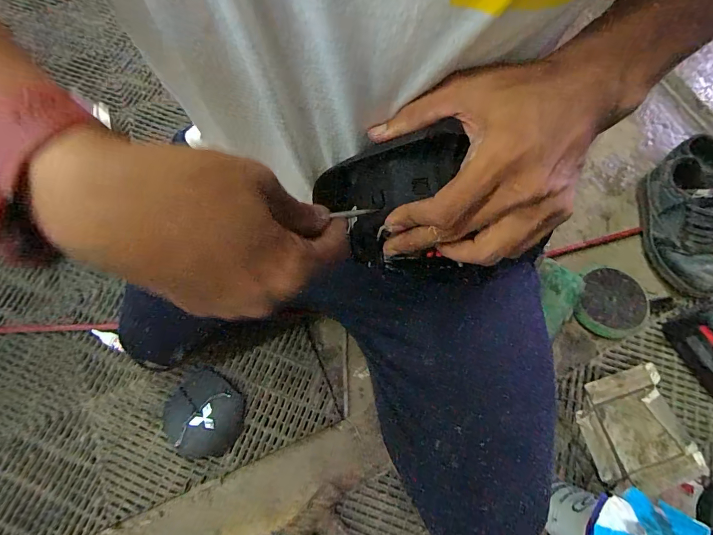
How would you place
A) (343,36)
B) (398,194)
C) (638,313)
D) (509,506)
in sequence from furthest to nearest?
1. (638,313)
2. (509,506)
3. (398,194)
4. (343,36)

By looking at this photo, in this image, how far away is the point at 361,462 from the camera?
0.64 metres

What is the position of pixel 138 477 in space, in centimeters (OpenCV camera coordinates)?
(-36.1, 34.9, 62.6)

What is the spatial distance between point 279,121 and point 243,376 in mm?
530

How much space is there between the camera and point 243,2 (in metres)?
0.20

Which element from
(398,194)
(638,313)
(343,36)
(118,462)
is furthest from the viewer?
(638,313)

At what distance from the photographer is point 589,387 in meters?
0.67

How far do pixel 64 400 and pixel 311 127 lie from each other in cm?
70.3

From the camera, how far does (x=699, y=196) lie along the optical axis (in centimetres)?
69.1

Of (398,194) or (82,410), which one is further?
(82,410)

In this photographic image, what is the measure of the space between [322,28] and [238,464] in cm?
65.8

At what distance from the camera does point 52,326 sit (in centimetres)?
70.3

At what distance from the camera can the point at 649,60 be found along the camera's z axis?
234 mm

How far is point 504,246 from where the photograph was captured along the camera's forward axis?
9.47 inches

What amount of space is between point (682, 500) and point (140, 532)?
87.2 cm

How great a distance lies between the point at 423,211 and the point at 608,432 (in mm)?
651

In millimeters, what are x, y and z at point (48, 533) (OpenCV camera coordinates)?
(-490, 422, 600)

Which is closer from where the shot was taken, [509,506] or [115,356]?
[509,506]

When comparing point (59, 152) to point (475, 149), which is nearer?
point (59, 152)

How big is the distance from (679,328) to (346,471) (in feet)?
2.24

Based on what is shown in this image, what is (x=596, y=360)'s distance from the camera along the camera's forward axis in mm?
686

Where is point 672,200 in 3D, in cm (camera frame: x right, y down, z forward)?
(60.1, -12.7, 71.7)

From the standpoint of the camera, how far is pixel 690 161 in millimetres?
743
